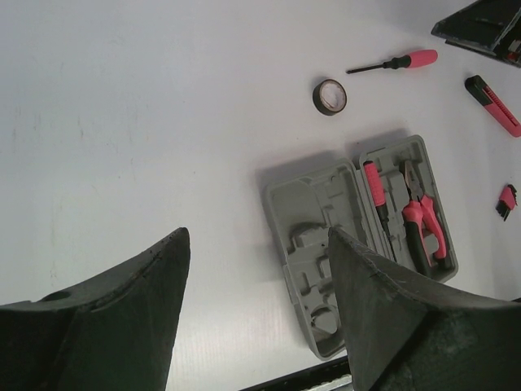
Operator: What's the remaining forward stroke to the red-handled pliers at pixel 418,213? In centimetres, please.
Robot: 16.1
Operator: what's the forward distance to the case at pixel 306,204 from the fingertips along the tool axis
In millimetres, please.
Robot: 143
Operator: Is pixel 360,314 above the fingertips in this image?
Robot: no
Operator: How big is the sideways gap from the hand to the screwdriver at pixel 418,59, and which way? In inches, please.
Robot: 8.8 right
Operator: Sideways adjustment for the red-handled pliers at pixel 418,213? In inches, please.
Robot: 8.1 right
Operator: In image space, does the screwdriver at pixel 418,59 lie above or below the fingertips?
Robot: above
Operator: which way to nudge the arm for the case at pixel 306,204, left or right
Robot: right
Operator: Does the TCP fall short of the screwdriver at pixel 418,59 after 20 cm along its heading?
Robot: yes
